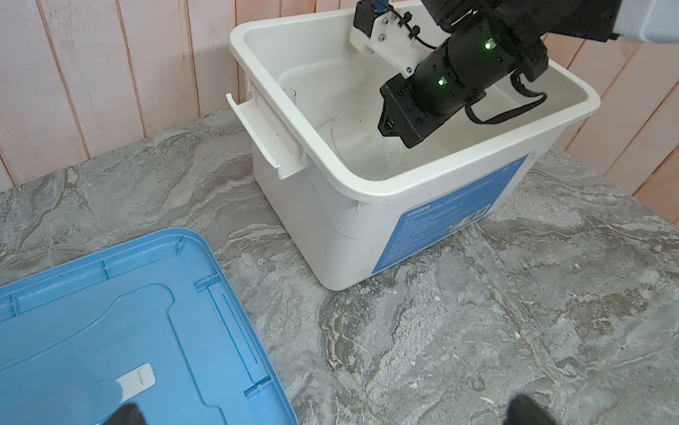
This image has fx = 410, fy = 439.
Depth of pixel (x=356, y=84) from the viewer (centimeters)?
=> 51.4cm
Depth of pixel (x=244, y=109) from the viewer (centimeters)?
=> 35.1cm
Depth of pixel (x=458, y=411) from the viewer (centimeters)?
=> 38.0cm
